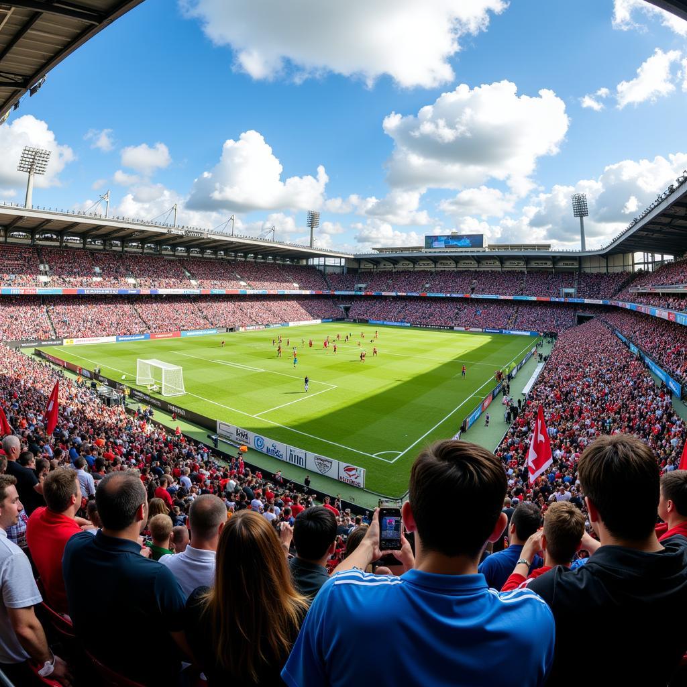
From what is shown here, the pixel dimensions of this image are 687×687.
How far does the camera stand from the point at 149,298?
2611 inches

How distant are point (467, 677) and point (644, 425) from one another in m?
21.8

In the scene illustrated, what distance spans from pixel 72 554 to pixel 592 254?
8184 cm

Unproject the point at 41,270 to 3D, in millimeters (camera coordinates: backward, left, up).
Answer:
(-55000, 36268, 8754)

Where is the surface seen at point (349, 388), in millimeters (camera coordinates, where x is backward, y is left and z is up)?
(-34219, -427, -3388)

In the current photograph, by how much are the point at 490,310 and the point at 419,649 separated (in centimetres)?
8231

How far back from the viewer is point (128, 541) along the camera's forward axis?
10.1ft

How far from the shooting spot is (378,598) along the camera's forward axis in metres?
1.65

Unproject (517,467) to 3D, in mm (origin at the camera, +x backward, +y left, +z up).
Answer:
(-18453, -7025, -5022)

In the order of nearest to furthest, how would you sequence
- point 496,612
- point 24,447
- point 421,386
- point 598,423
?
point 496,612, point 24,447, point 598,423, point 421,386

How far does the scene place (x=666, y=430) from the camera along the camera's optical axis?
59.7ft

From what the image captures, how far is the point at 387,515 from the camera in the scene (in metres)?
2.58

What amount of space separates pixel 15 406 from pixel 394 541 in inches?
925

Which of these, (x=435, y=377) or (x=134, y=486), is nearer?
(x=134, y=486)

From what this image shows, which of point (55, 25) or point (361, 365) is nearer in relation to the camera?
point (55, 25)

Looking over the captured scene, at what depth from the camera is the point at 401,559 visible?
8.55ft

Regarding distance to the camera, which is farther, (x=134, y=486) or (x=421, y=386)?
(x=421, y=386)

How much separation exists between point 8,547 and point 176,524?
613 centimetres

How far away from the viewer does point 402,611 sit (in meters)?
1.58

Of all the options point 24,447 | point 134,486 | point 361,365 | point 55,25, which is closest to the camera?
point 134,486

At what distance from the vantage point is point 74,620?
3.00 meters

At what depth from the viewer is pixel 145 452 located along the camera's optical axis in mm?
17359

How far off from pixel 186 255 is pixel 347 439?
2425 inches
